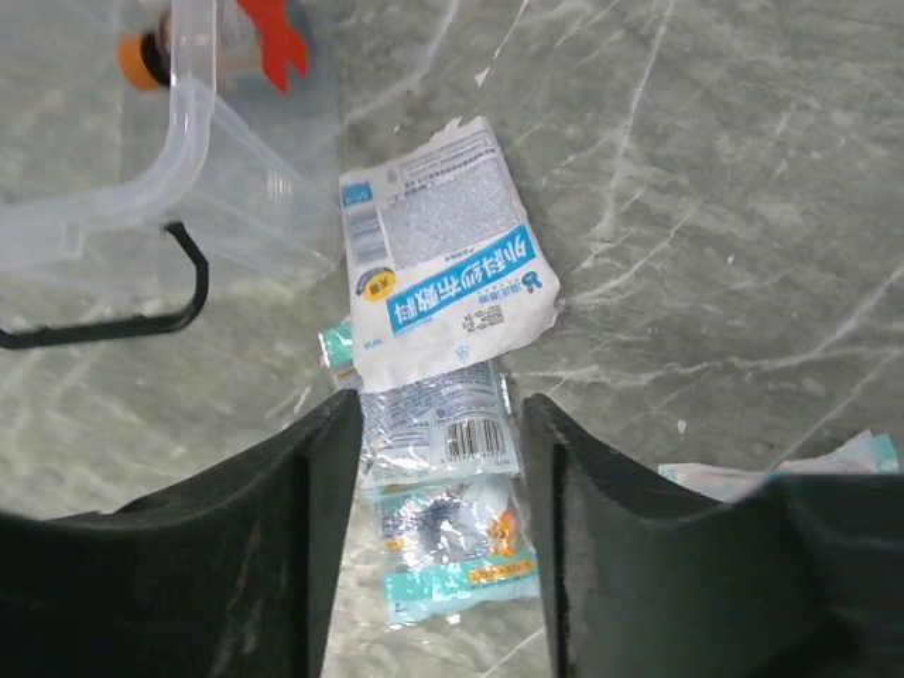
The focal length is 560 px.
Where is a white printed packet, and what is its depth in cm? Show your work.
Position in the image: (454, 283)
Opposite edges: (351, 290), (527, 220)
Size in pixels = sqrt((527 - 351)^2 + (290 - 220)^2) = 189 px
Physical size: about 8.6 cm
Depth = focal length * physical size / size in pixels = 560 * 8.6 / 189 = 25.5 cm
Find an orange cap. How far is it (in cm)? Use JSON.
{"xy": [130, 57], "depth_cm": 29.2}
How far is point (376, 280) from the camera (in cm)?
25.6
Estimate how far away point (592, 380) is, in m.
0.247
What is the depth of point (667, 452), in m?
0.235
